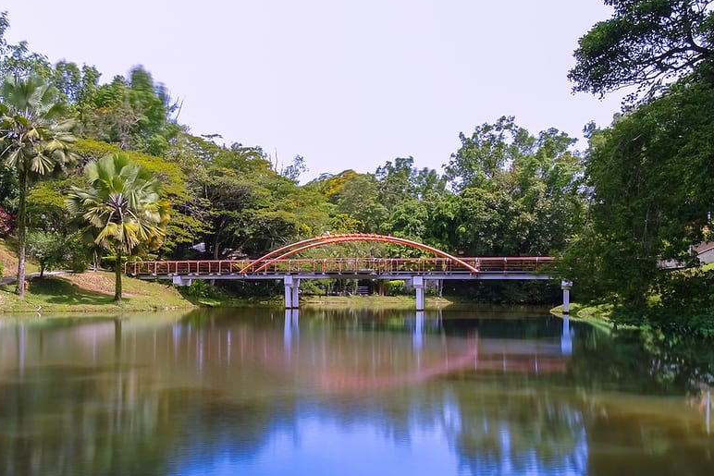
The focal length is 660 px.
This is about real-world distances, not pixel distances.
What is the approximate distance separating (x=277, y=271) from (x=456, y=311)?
10992mm

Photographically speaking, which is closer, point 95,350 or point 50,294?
point 95,350

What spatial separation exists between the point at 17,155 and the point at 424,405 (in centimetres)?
2227

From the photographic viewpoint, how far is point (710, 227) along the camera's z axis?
13718mm

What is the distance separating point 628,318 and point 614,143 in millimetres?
9034

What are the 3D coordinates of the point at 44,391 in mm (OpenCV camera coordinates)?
(-5246, 2580, 11140)

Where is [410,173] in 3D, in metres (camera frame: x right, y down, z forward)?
(5.74, -6.99, 71.17)

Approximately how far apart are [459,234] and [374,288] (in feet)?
28.7

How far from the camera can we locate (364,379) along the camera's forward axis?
13.2 meters

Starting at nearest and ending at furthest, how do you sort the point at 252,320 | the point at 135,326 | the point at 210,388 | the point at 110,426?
the point at 110,426
the point at 210,388
the point at 135,326
the point at 252,320

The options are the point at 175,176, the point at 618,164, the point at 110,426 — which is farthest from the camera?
the point at 175,176

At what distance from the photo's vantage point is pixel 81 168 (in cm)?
3716

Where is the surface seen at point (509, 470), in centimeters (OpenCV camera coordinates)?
(171, 262, 742)

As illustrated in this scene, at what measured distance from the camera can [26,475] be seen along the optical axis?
22.3 feet

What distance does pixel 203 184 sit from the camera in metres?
43.0

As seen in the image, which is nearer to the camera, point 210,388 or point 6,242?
point 210,388

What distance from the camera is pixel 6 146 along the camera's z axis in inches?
1043

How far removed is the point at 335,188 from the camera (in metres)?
74.0

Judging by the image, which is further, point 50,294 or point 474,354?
point 50,294

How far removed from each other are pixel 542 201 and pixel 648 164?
29.0m

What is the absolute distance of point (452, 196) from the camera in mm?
48101

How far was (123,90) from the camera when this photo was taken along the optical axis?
53.9 m

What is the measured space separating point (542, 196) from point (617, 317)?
847 inches
